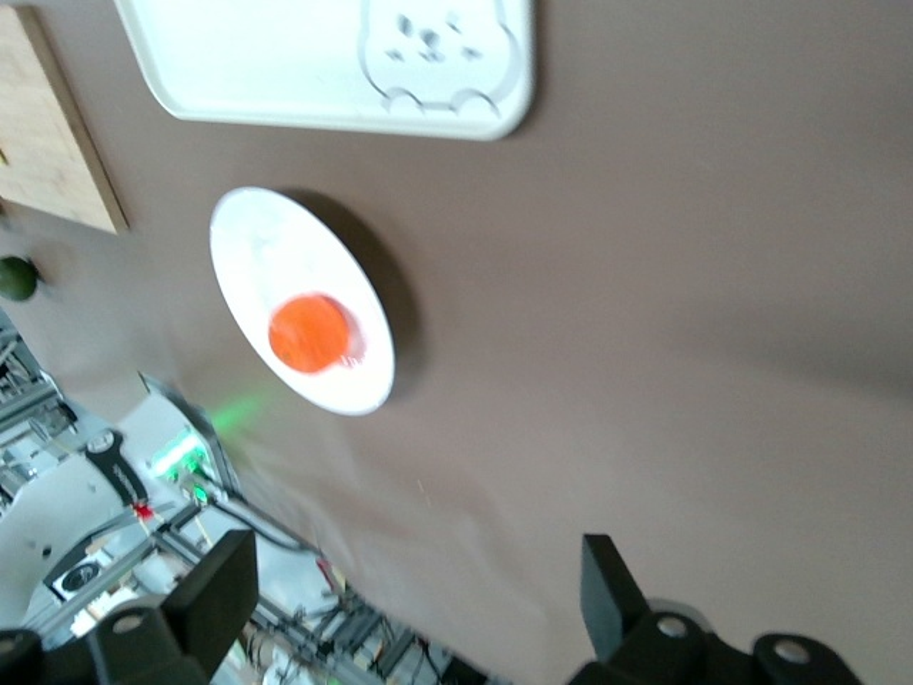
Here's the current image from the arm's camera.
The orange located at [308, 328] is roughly 6.9 cm across.
